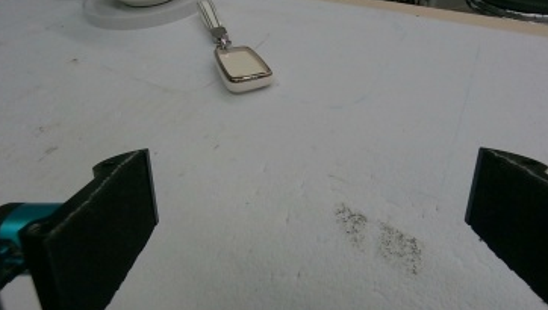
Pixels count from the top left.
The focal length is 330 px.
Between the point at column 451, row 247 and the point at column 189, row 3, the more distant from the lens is the point at column 189, row 3.
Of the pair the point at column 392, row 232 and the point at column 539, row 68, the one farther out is the point at column 539, row 68.
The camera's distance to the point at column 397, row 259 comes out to 17.1 cm.
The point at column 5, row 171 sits 23.4 cm from the camera.
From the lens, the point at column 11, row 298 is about 16.9 cm away.
